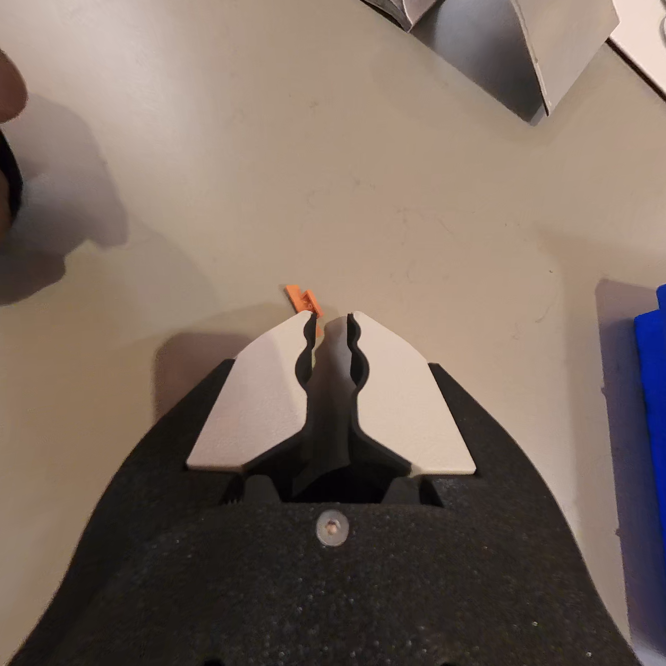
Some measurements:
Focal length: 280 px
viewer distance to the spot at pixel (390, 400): 8.1 cm
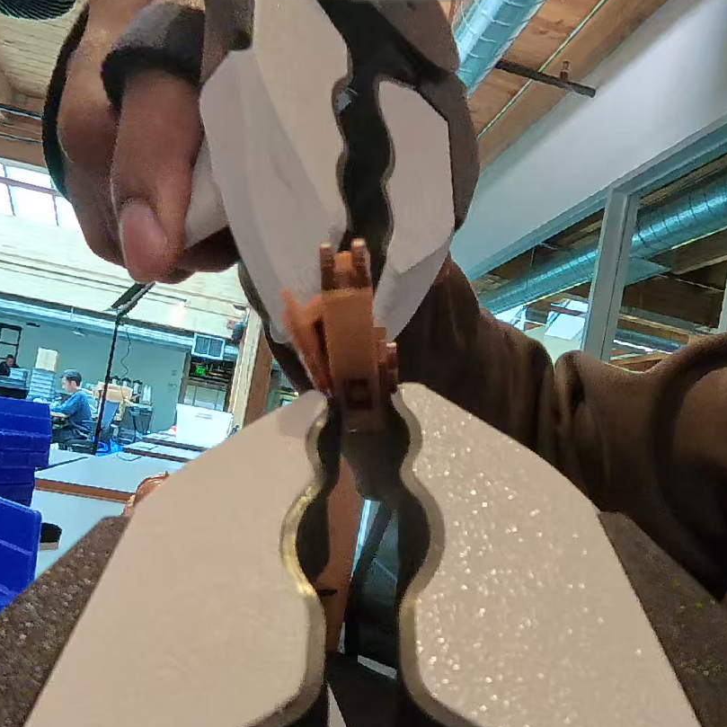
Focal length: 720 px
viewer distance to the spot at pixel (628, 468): 39.1 cm
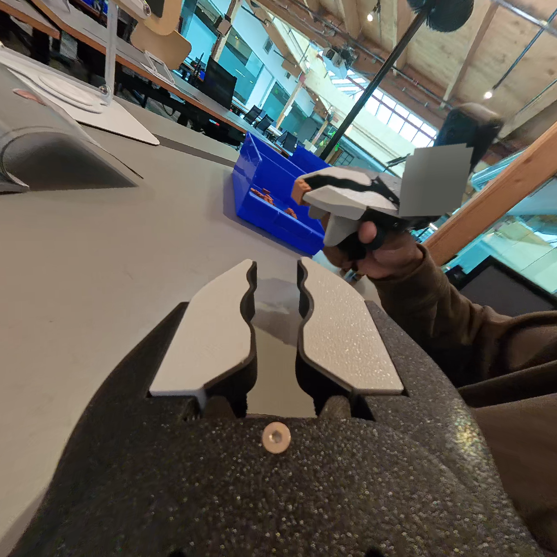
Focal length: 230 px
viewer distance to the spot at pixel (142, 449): 4.8 cm
